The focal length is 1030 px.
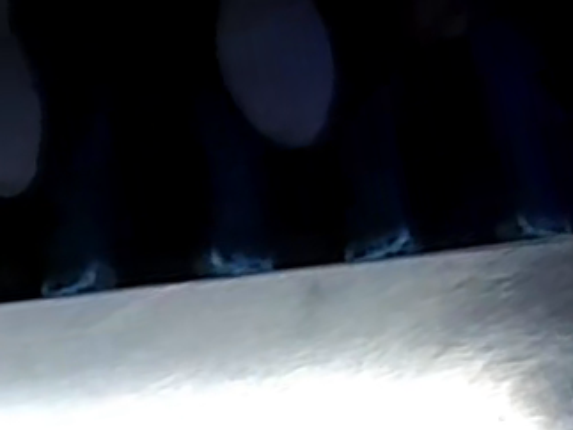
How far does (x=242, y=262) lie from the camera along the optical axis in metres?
0.643

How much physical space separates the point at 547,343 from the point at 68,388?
258mm

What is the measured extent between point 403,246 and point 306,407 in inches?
5.41

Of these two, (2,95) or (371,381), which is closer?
(371,381)

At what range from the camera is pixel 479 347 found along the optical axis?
555 millimetres

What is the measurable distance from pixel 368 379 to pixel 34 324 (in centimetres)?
18.6

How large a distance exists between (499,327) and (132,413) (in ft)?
0.666

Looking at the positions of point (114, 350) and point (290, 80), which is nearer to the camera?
point (114, 350)

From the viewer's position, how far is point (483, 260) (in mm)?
594

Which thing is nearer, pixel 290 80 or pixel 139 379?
pixel 139 379

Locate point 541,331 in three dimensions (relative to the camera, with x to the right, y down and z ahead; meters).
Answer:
(0.137, 0.062, 0.553)

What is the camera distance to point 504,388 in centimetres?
53.8

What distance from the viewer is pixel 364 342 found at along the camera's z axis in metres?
0.562

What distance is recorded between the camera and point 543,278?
0.576 m

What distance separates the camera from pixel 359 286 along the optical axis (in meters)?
0.581

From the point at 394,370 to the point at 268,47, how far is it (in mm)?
245

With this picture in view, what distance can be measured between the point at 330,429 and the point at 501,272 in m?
0.134

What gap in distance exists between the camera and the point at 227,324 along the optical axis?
1.851 ft

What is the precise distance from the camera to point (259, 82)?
678 mm

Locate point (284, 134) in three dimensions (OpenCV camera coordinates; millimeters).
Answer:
(-1, -53, 673)

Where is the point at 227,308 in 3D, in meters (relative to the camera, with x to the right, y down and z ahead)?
(-0.033, 0.052, 0.568)
